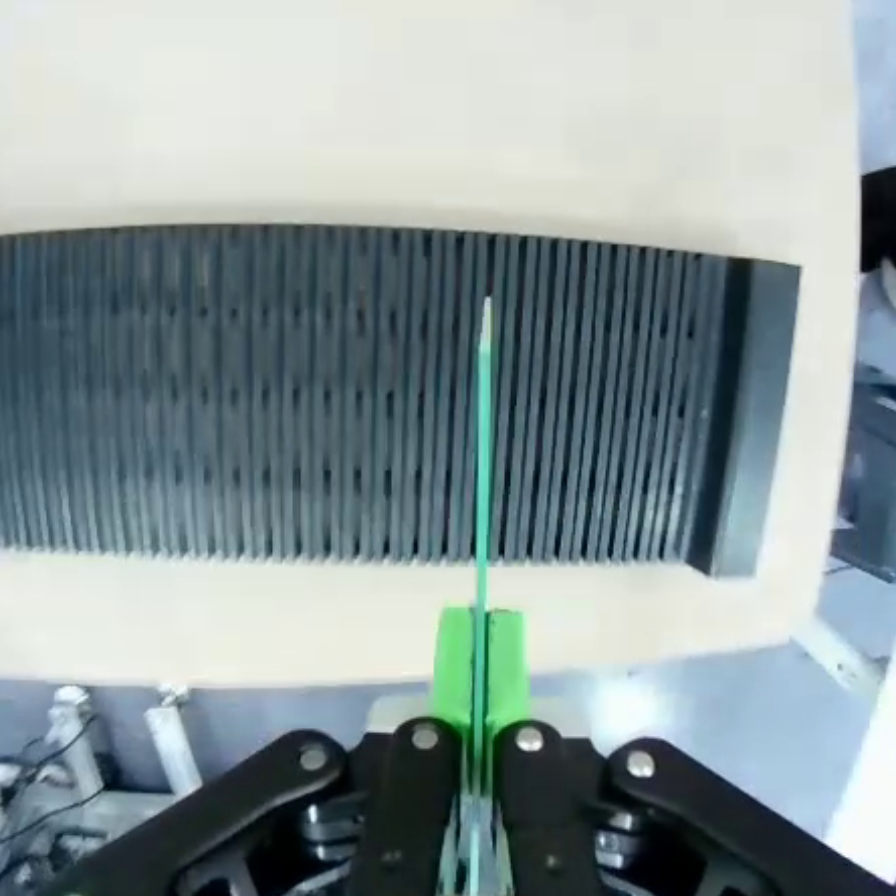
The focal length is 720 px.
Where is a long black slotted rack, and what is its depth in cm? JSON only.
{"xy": [227, 400], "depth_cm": 35.4}
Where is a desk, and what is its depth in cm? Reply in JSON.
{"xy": [368, 75], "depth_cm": 33.4}
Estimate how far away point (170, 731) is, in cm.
134.5
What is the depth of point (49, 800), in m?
1.287
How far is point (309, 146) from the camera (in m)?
0.341
